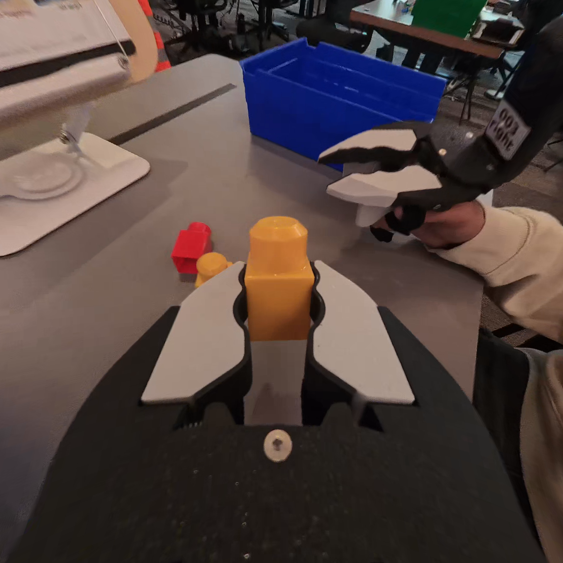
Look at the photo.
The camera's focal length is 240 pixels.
Between pixel (57, 49) and pixel (472, 60), what's the distance in cm? -> 183.0 centimetres
How far apart, point to point, are pixel (434, 344) and pixel (29, 28) in cm? -> 47.9 centimetres
Measure the straight-line distance from pixel (278, 134) to pixel (305, 248). Report lengths in cm. -> 39.4 centimetres
